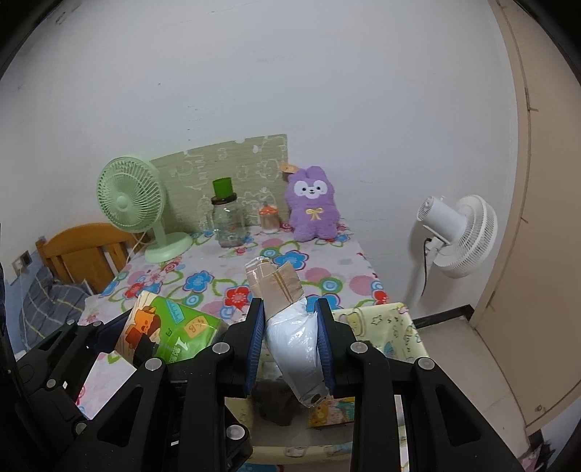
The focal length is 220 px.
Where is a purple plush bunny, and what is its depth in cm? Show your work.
Location: (309, 190)
Endpoints: (289, 207), (333, 200)
Span in pixels = √((333 − 289)² + (207 − 200)²) = 45 px
Real span ≈ 12.2 cm
Depth = focal length × real span / span in pixels = 220 × 12.2 / 45 = 59.6 cm
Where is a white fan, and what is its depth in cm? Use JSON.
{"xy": [464, 230], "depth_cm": 52.3}
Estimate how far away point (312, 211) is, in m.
0.573
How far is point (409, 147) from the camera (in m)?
0.607
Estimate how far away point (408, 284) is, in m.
0.878
